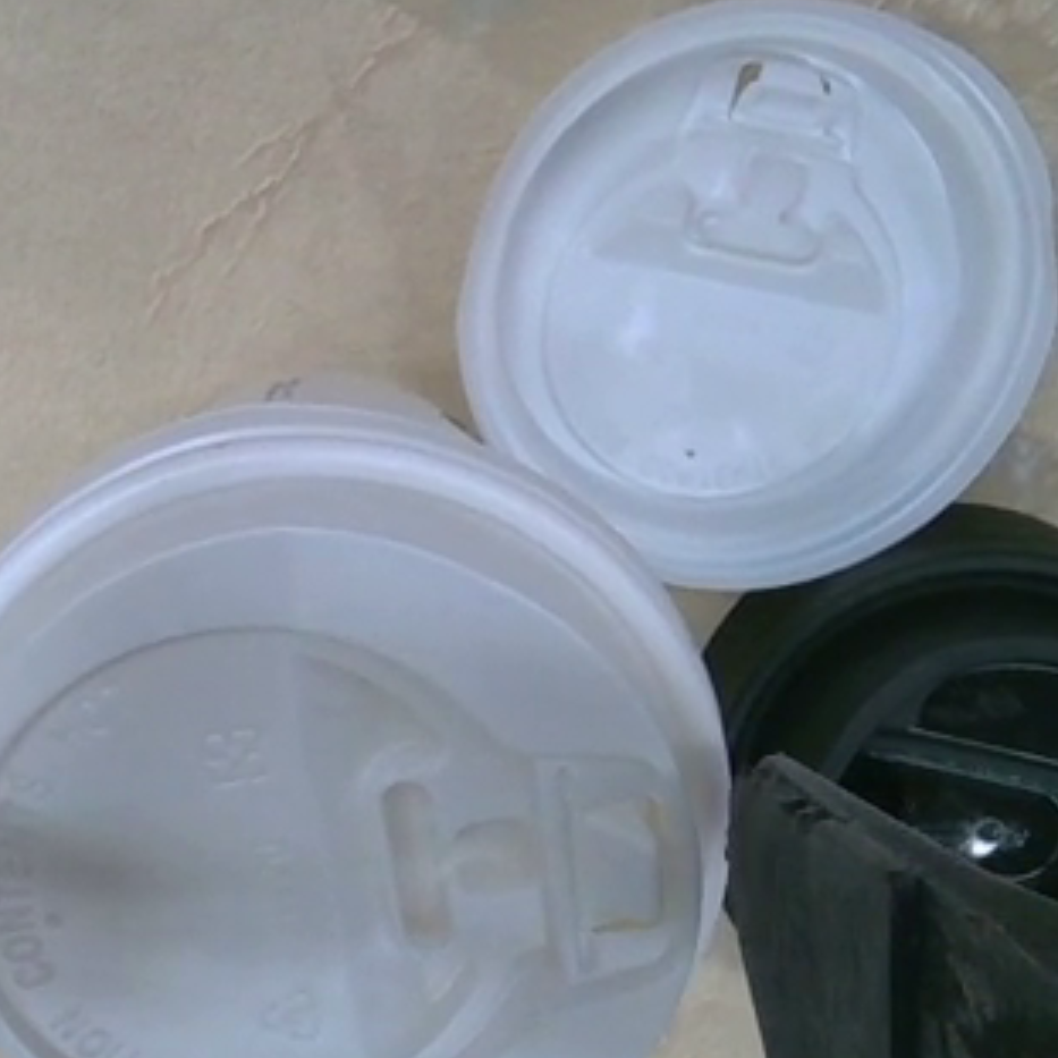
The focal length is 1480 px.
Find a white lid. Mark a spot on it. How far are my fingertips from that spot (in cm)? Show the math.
Where the fingertips would meet: pixel (327, 788), depth ~ 15.0 cm
White lid: pixel (763, 270), depth ~ 23.8 cm
Forward = object depth - fingertip depth = 23.8 - 15.0 = 8.8 cm
Right of the fingertips ~ 6.9 cm
Down from the fingertips ~ -7.4 cm
Straight-line distance = sqrt(forward**2 + right**2 + down**2) = sqrt(8.8**2 + 6.9**2 + (-7.4)**2) = 13.4 cm
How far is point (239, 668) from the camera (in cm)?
14.0
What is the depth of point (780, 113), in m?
0.227
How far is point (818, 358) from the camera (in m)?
0.243
